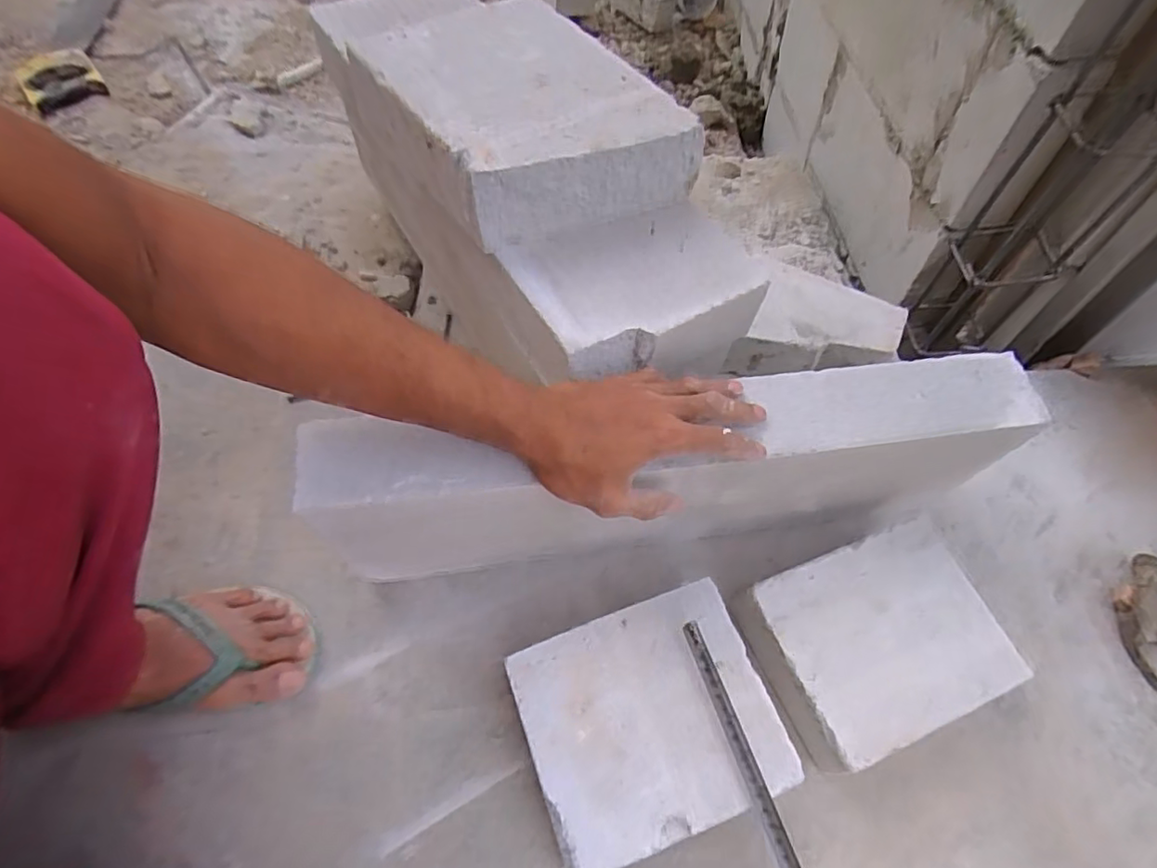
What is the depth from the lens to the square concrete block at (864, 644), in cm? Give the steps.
Edge pixels: (773, 696), (974, 588)
True size across the view ≈ 21.1 cm
Apparent size = √((974 − 773)² + (696 − 588)²) = 228 px
Focal length ≈ 580 px
Distance = focal length × true size ÷ apparent size = 580 × 21.1 ÷ 228 = 53.7 cm
